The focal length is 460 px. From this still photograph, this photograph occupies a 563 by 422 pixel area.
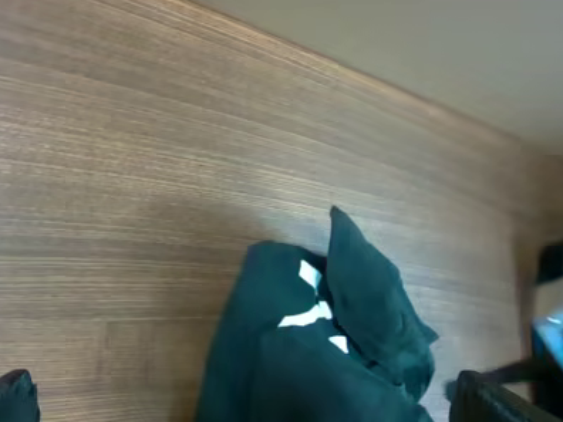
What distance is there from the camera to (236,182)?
41.2 centimetres

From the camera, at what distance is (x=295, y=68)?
1.562 ft

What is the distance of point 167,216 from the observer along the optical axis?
36.8 cm

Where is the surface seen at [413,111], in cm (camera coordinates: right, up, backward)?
(15.8, 12.0, -57.7)

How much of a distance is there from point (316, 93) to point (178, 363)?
300mm

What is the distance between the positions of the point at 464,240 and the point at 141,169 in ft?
1.369

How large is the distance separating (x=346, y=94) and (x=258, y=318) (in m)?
0.279

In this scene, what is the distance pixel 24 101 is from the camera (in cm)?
31.9

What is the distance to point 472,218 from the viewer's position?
61.4 cm

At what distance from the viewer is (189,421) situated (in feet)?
1.143

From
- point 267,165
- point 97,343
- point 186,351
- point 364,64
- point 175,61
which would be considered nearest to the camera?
point 97,343

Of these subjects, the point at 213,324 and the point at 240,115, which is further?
the point at 240,115

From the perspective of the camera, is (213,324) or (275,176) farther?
(275,176)

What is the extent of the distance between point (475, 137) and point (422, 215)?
17.1 centimetres

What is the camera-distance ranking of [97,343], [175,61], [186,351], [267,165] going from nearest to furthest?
[97,343]
[186,351]
[175,61]
[267,165]

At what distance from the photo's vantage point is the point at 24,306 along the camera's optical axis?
296 millimetres

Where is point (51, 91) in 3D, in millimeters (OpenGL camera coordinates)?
(-170, 88, -332)

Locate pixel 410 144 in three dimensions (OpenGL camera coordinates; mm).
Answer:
(151, 79, -563)

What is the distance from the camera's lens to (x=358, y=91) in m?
0.526

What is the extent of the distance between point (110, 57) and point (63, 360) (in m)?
0.234

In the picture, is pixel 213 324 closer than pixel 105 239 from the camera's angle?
No

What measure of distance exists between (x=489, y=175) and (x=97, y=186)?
0.527 m

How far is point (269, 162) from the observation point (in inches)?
17.22
